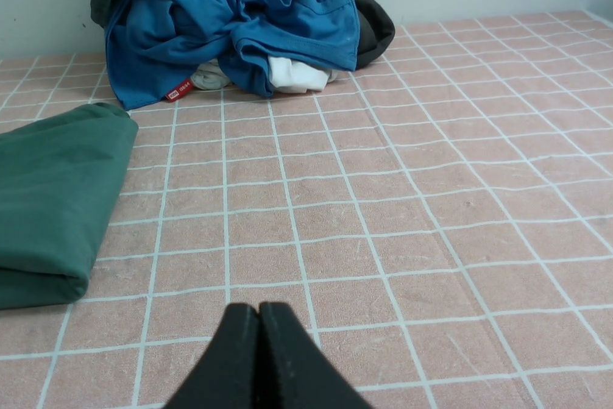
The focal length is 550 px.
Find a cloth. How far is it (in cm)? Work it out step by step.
Location: (245, 16)
Edge pixels: (106, 42), (357, 19)
Span in pixels = sqrt((357 - 106)^2 + (42 - 19)^2) = 252 px
Physical span ≈ 26.8 cm
Depth = focal length * physical span / span in pixels = 550 * 26.8 / 252 = 58.5 cm
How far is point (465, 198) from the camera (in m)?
0.409
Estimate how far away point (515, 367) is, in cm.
28.6
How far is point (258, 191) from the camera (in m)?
0.439
